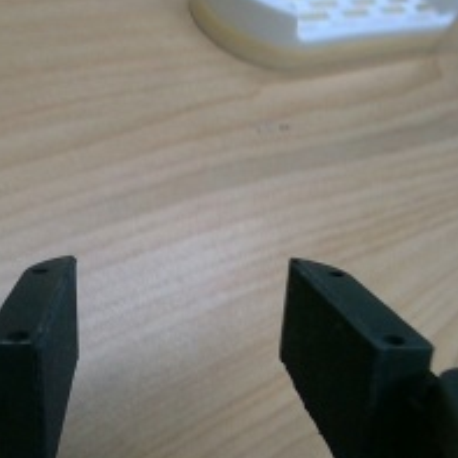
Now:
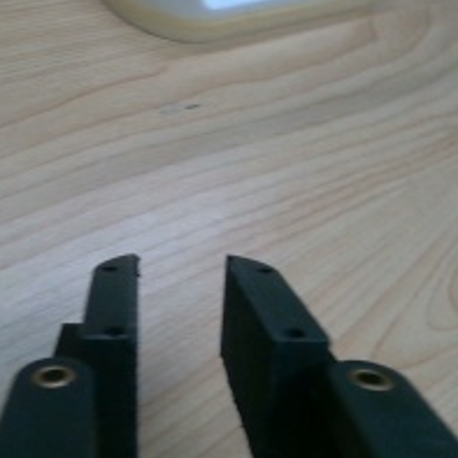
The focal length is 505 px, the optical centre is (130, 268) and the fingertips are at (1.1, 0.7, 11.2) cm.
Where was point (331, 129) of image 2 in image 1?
[406, 155]
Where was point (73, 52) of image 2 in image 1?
[178, 71]
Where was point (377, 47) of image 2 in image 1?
[443, 85]
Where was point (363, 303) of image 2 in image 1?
[445, 314]
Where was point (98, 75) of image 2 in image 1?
[202, 93]
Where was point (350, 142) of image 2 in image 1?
[424, 168]
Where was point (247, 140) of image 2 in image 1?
[333, 160]
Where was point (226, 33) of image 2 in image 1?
[309, 64]
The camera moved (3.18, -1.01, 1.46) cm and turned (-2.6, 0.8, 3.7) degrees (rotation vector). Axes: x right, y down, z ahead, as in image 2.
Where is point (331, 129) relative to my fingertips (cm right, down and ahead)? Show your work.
In image 1: (406, 155)
Lens distortion: small
With the camera's turn undone = (406, 155) rotated by (2.6, -0.8, -3.7) degrees = (392, 114)
Shift in x = 392 - 331 = 61 px
Pixels from centre = 392 - 130 = 262 px
Depth = (focal length · move right - pixels from centre · move ahead) / shift = (505 · 3.18 - 262 · 1.46) / 61 = (1605.9 - 382.52) / 61 = 1223.38 / 61 = 20.1 cm
Right of the camera = (x - centre x) · depth / focal length = (331 - 130) · 20.1 / 505 = 8.0 cm
Down from the camera = (y - centre y) · depth / focal length = (129 - 268) · 20.1 / 505 = -5.5 cm
Offset = (right, down, depth) - fingertips = (8.0, -5.5, 20.1) - (1.1, 0.7, 11.2) = (6.9, -6.2, 8.9) cm
Between the fingers? no
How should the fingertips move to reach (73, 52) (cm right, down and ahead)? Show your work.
In image 1: (178, 71)
Lens distortion: small
With the camera's turn undone = (178, 71) rotated by (2.6, -0.8, -3.7) degrees = (158, 42)
Shift in x = 158 - 73 = 85 px
Pixels from centre = 158 - 130 = 28 px
Depth = (focal length · move right - pixels from centre · move ahead) / shift = (505 · 3.18 - 28 · 1.46) / 85 = (1605.9 - 40.88) / 85 = 1565.02 / 85 = 18.4 cm
Right of the camera = (x - centre x) · depth / focal length = (73 - 130) · 18.4 / 505 = -2.1 cm
Down from the camera = (y - centre y) · depth / focal length = (52 - 268) · 18.4 / 505 = -7.9 cm
Offset = (right, down, depth) - fingertips = (-2.1, -7.9, 18.4) - (1.1, 0.7, 11.2) = (-3.2, -8.6, 7.2) cm
Between the fingers? no
